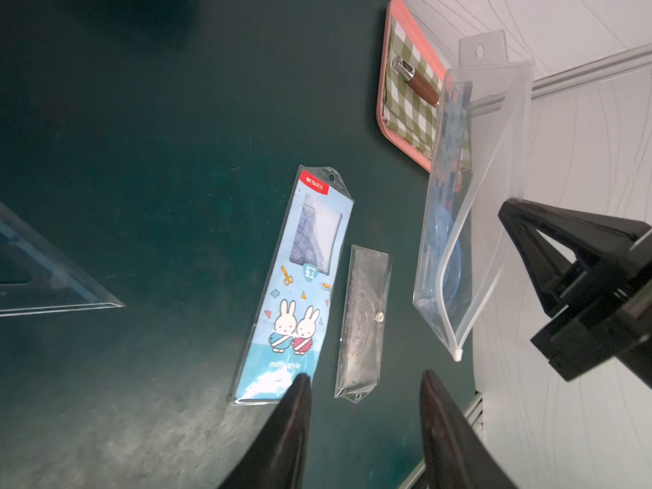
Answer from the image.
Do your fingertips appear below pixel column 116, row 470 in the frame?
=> no
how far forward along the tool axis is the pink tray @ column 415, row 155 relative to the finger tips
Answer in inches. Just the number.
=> 16
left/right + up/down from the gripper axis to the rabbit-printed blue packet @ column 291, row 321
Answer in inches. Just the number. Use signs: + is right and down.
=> [-3, 4]
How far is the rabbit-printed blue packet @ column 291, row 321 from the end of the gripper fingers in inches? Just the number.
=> 8
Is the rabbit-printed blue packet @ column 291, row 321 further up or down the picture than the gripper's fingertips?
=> up
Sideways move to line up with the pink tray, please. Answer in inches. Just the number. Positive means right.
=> 3
